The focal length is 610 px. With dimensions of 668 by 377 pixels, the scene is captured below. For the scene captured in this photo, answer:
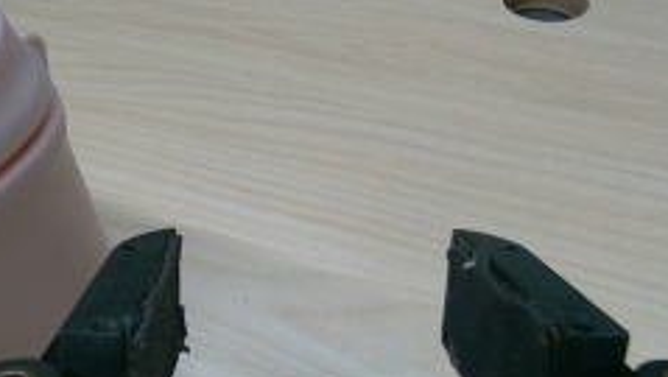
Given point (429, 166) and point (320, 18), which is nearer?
point (429, 166)

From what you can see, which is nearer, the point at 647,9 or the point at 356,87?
the point at 356,87

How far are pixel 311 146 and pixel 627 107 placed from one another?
0.160 meters

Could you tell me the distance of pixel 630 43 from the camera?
36.9 centimetres

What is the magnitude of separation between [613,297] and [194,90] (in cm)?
23.4

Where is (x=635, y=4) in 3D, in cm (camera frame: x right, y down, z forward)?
(18.1, -11.1, 40.1)

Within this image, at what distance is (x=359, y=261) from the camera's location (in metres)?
0.255

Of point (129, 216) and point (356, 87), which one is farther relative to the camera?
point (356, 87)

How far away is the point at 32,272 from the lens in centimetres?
11.9

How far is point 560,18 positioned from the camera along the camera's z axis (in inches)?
16.40

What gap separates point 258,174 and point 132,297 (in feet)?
0.720

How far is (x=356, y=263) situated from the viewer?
25.5cm

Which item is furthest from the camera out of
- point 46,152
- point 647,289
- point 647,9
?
point 647,9

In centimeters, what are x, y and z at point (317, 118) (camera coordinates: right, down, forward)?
(-1.0, -3.6, 32.5)

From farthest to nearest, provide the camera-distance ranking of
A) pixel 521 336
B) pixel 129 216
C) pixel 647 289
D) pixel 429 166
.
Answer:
pixel 429 166
pixel 129 216
pixel 647 289
pixel 521 336

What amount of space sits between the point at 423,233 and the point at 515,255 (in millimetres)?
173

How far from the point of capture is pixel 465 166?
0.976 feet

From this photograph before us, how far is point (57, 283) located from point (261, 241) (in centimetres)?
13.8

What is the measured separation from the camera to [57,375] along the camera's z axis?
0.207ft

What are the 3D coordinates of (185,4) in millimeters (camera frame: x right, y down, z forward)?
(-102, -126, 418)

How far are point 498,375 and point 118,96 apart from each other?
0.305 metres

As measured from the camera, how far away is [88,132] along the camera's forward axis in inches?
12.52

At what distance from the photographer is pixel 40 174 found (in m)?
0.114
